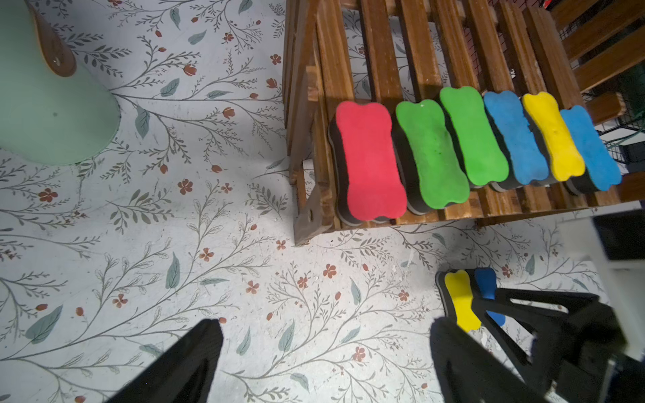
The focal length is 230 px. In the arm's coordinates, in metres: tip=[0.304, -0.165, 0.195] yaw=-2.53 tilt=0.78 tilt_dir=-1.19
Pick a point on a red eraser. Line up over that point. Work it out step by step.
Red eraser: pixel (370, 160)
Where the gripper would land: (287, 292)
Gap right in the image ~ 0.031 m
Gap up in the image ~ 0.079 m
Image right, in the arm's axes = (cos(yaw), sin(yaw)) = (cos(-2.53), sin(-2.53)) = (-0.819, -0.574)
Image up, in the arm's axes = (-sin(yaw), cos(yaw)) = (0.574, -0.819)
Move = gap right * image right + gap up * image up = 0.031 * (-0.819, -0.574) + 0.079 * (0.574, -0.819) = (0.020, -0.082) m
Goal = tip + move = (0.304, -0.165) + (0.020, -0.082) = (0.324, -0.247) m
Length of the move = sqrt(0.020**2 + (-0.082)**2) = 0.084 m
Lined up to begin with (within 0.02 m)? 0.084 >= 0.02, so no
